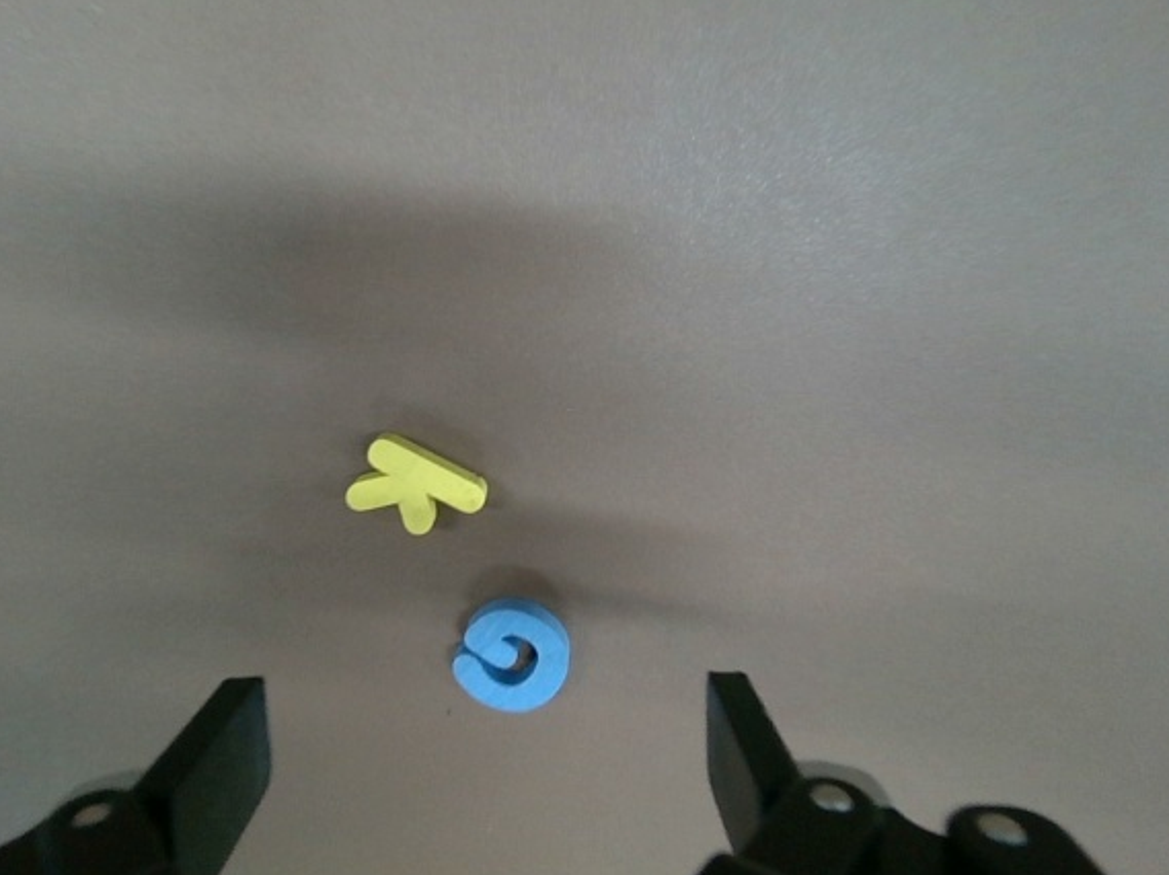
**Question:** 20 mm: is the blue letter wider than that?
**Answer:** yes

